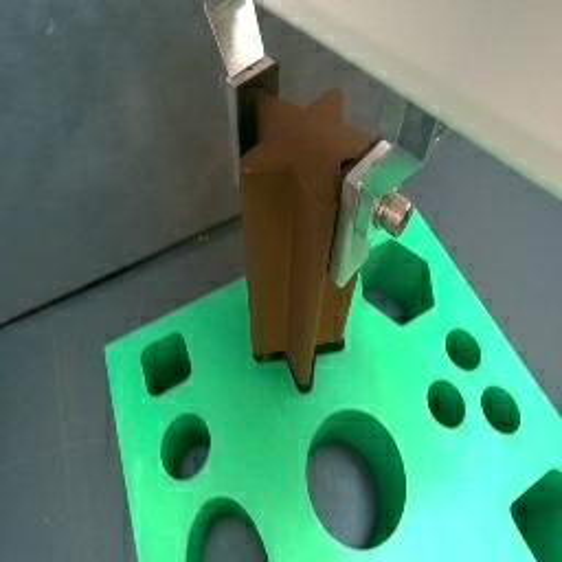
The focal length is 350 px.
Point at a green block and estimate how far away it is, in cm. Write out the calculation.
Pixel: (462, 446)
Edges: (110, 388), (538, 388)
Size in the image = 538 - 110 = 428 px
Actual size ≈ 25.0 cm
Depth = focal length · actual size / size in the image = 350 · 25.0 / 428 = 20.4 cm
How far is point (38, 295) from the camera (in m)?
0.27
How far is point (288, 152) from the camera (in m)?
0.13
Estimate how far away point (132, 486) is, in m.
0.17
